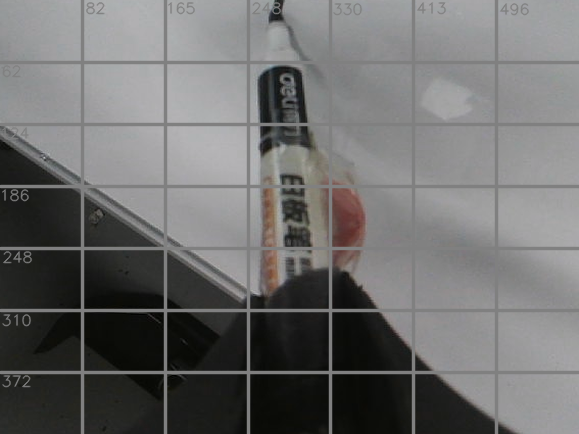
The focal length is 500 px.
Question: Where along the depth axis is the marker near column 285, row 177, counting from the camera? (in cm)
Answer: 12.7

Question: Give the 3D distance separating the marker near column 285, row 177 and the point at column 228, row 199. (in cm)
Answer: 13.6

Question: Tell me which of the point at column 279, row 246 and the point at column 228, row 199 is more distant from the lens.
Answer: point at column 228, row 199

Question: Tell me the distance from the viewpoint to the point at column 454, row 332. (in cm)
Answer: 22.9

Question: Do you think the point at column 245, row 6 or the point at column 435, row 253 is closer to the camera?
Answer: point at column 245, row 6

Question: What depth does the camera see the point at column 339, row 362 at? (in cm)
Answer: 8.5

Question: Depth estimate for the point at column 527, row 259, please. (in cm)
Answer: 17.8

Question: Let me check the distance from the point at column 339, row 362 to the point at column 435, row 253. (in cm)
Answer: 12.7

